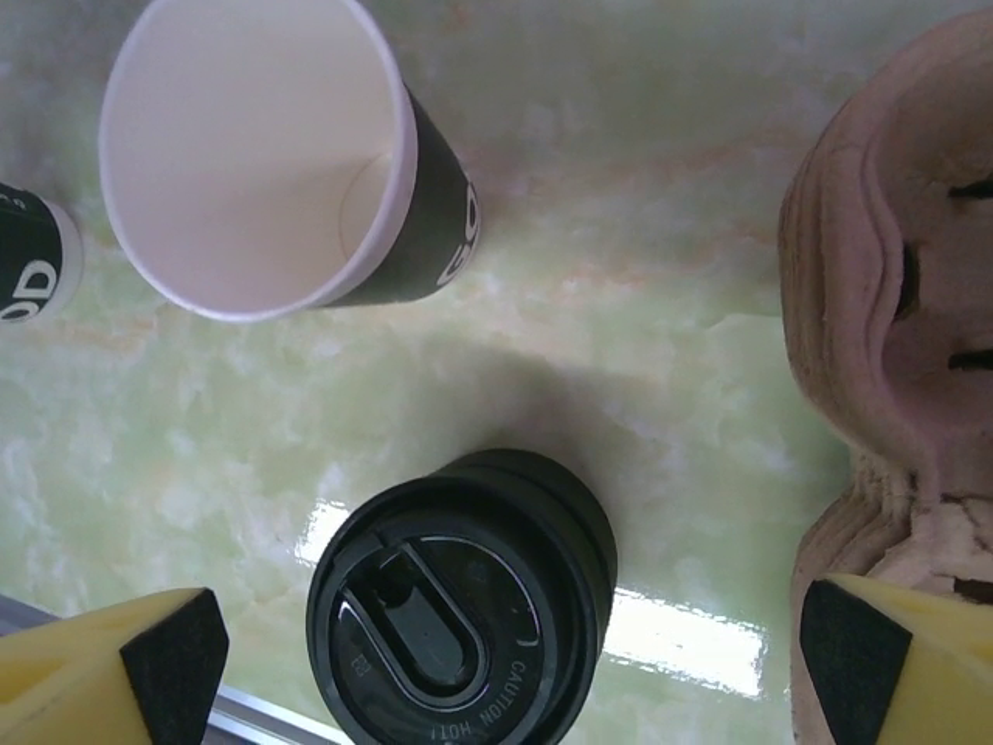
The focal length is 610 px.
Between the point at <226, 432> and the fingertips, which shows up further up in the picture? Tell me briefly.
In the picture, the point at <226, 432> appears further up.
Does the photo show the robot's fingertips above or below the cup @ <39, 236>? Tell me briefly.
The robot's fingertips appear below the cup @ <39, 236> in the photo.
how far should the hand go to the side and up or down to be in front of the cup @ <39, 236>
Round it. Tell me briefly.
Move the gripper 21 centimeters to the left and 1 centimeter up.
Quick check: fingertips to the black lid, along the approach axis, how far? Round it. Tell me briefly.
6 centimeters more.
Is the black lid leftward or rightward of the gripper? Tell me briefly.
Easy: left.
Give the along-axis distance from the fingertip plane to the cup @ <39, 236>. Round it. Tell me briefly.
Still 21 centimeters.
